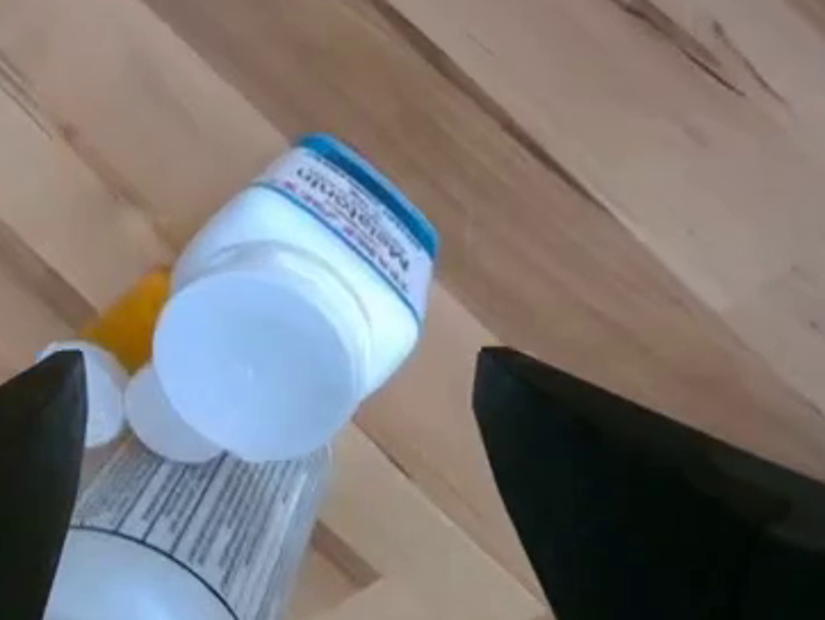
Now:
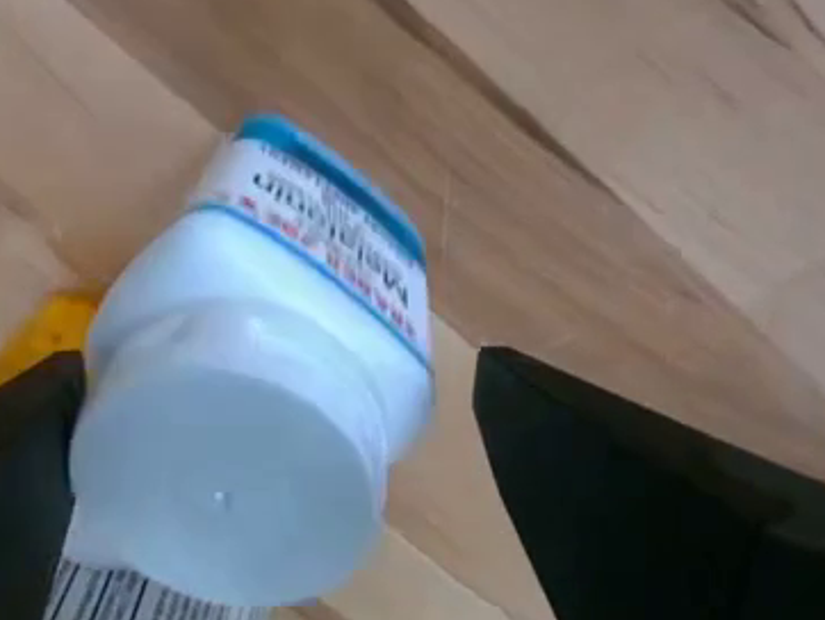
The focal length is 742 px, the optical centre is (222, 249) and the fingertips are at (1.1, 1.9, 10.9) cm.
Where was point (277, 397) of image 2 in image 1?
[293, 301]
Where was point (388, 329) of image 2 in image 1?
[386, 281]
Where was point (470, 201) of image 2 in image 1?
[489, 211]
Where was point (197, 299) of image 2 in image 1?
[247, 241]
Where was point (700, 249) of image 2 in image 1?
[681, 261]
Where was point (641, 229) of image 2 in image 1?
[631, 241]
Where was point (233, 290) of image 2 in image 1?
[271, 237]
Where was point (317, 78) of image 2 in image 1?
[370, 109]
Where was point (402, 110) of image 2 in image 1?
[438, 138]
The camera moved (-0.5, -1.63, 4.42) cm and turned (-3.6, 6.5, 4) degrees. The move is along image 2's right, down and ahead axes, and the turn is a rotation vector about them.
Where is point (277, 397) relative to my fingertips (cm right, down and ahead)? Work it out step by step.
Same point in image 1: (293, 301)
Lens distortion: small
Without the rotation = (293, 301) rotated by (3.6, -6.5, -4) degrees = (210, 252)
Disparity in y = 252 − 397 = -145 px
Pixels from centre = 252 − 249 = 3 px
Depth = (focal length × move down − pixels from centre × move ahead) ÷ disparity = (742 × (-1.63) − 3 × 4.42) ÷ (-145) = (-1209.46 − 13.26) ÷ (-145) = -1222.72 ÷ (-145) = 8.4 cm
Right of the camera = (x − centre x) × depth ÷ focal length = (277 − 222) × 8.4 ÷ 742 = 0.6 cm
Down from the camera = (y − centre y) × depth ÷ focal length = (397 − 249) × 8.4 ÷ 742 = 1.7 cm
From the fingertips = (right, down, depth) − fingertips = (0.6, 1.7, 8.4) − (1.1, 1.9, 10.9) = (-0.5, -0.2, -2.5) cm
If I closed now, would that point be between the fingertips? maybe
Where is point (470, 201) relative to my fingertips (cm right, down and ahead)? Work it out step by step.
Same point in image 1: (489, 211)
Lens distortion: small
Without the rotation = (489, 211) rotated by (3.6, -6.5, -4) degrees = (394, 151)
Disparity in x = 394 − 470 = -76 px
Pixels from centre = 394 − 222 = 172 px
Depth = (focal length × move right − pixels from centre × move ahead) ÷ disparity = (742 × (-0.5) − 172 × 4.42) ÷ (-76) = (-371 − 760.24) ÷ (-76) = -1131.24 ÷ (-76) = 14.9 cm
Right of the camera = (x − centre x) × depth ÷ focal length = (470 − 222) × 14.9 ÷ 742 = 5.0 cm
Down from the camera = (y − centre y) × depth ÷ focal length = (201 − 249) × 14.9 ÷ 742 = -1.0 cm
From the fingertips = (right, down, depth) − fingertips = (5.0, -1.0, 14.9) − (1.1, 1.9, 10.9) = (3.9, -2.9, 4.0) cm
If I closed now, would that point be between the fingertips? no
